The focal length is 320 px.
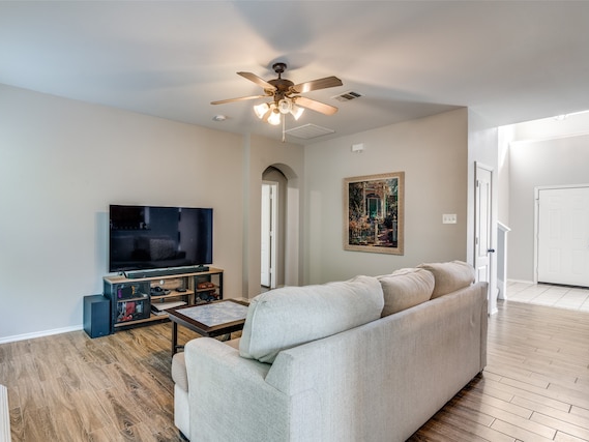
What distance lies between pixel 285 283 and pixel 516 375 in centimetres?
403

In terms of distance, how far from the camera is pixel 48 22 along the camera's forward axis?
7.32ft

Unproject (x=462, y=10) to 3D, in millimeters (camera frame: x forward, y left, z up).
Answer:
(2168, -1102, 1384)

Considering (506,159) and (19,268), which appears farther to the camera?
(506,159)

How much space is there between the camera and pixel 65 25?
227cm

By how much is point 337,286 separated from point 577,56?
2936 mm

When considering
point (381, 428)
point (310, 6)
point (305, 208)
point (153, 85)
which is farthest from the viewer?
point (305, 208)

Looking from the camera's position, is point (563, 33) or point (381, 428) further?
point (563, 33)

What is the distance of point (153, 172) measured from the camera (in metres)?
4.33

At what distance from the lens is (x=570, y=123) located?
21.6 feet

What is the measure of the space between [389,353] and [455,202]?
301 centimetres

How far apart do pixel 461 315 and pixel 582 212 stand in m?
5.89

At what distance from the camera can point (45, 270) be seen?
351cm

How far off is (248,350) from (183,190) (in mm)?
3679

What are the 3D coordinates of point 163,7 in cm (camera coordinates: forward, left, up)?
(211, 87, 141)

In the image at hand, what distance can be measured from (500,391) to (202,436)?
2.25m

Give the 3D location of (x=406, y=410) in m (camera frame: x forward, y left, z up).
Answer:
(1.83, -0.62, -1.06)

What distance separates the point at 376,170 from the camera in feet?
16.3

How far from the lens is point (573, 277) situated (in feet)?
21.1

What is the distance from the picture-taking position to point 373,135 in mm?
4978

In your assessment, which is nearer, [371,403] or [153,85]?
[371,403]

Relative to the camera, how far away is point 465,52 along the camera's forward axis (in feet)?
8.91

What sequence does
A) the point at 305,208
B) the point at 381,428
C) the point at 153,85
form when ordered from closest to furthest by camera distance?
the point at 381,428
the point at 153,85
the point at 305,208
